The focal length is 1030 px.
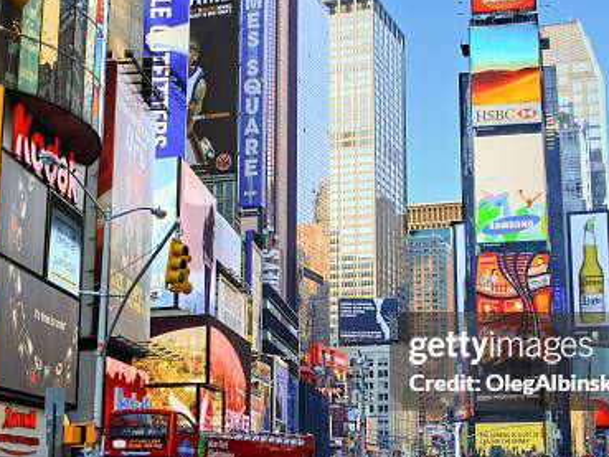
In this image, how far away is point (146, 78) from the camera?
69.8 m

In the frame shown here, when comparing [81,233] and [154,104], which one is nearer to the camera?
[81,233]

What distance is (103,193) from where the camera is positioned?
63143 mm

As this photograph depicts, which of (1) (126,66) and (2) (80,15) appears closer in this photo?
(2) (80,15)

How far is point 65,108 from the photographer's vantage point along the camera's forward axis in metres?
50.6

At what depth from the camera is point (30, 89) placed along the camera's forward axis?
4838 cm

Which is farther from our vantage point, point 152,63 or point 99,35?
point 152,63

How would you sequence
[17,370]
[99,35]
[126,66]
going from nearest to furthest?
[17,370] < [99,35] < [126,66]

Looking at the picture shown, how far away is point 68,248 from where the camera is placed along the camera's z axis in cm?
5470

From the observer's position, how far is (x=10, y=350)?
152 feet

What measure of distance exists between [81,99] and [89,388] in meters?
17.8

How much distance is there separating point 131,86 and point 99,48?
1225 cm

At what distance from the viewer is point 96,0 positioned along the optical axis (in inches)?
2170

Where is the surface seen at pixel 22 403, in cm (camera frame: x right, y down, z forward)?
(-1341, 831, 4893)

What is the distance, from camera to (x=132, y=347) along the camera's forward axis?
66.5 m

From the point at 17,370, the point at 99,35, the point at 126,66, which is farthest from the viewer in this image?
the point at 126,66

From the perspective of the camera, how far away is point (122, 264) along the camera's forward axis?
6615 centimetres

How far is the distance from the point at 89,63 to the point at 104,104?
10.3 metres

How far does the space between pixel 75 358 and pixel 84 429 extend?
31325 mm

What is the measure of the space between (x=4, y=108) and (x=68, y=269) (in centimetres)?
1111

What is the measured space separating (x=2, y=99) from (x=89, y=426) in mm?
25855

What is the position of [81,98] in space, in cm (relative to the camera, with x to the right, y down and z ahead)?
(-1133, -662, 5267)

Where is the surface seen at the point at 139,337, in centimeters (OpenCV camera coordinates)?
(-1104, 729, 6899)
